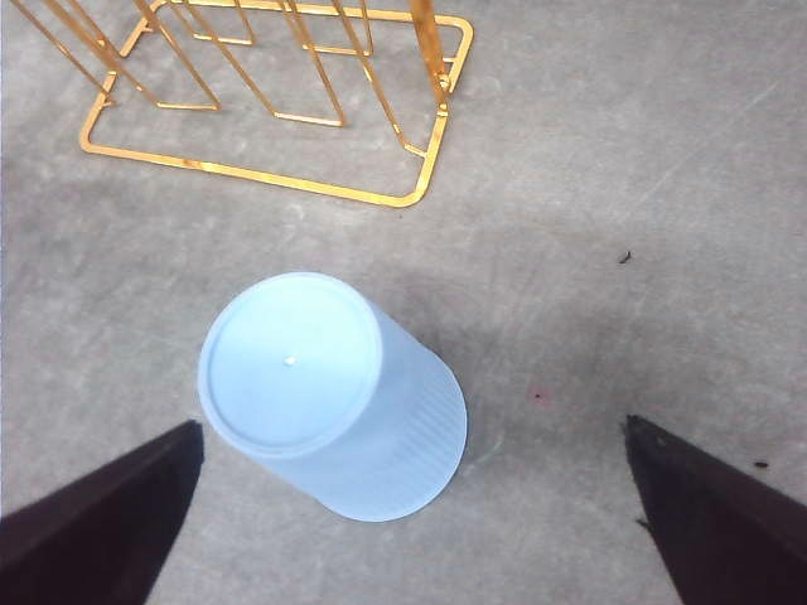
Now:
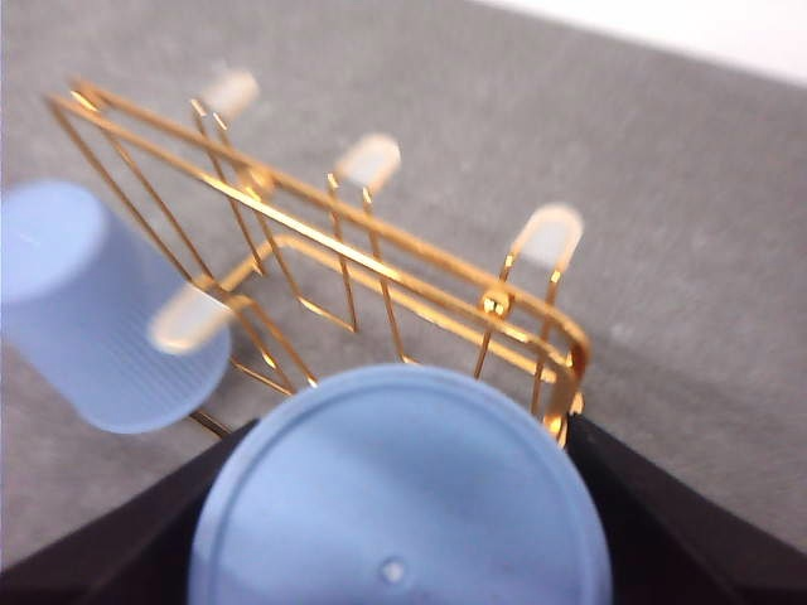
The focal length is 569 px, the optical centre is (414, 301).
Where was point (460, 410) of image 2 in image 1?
moved
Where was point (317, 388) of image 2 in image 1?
moved
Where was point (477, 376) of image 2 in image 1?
[369, 40]
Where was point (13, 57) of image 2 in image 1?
out of view
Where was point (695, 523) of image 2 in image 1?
on the gripper
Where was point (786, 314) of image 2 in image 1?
out of view
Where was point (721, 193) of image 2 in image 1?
out of view
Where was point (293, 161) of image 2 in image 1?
out of view
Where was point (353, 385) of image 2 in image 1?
moved
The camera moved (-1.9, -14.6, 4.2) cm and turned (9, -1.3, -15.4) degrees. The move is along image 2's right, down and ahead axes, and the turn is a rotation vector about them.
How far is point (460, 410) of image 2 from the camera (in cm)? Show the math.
Match in image 1: it moved, so can't triangulate
Depth by eye ≈ 8.6 cm
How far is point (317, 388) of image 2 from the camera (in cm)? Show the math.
Match in image 1: it moved, so can't triangulate
Depth by eye ≈ 8.9 cm
